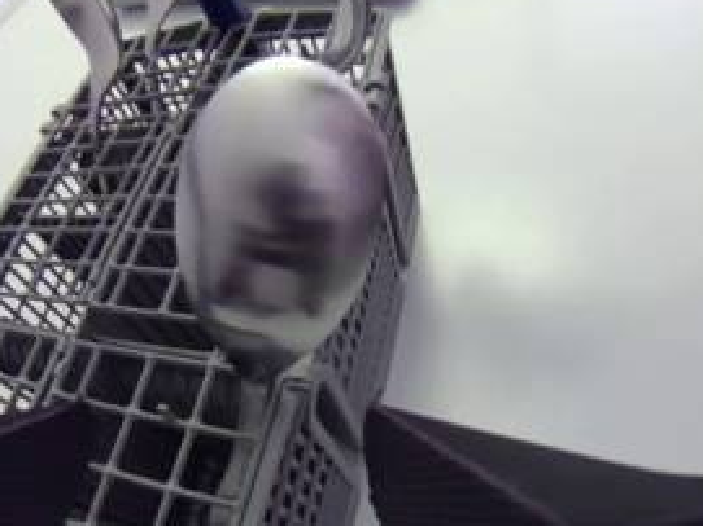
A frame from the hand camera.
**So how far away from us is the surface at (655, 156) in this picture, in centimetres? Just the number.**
31.0

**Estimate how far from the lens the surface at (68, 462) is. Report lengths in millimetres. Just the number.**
91

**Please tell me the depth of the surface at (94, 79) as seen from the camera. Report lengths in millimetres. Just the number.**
193

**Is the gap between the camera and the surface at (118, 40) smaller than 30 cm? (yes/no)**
yes

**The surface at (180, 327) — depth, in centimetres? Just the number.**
17.3

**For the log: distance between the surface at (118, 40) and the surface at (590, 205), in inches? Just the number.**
9.7

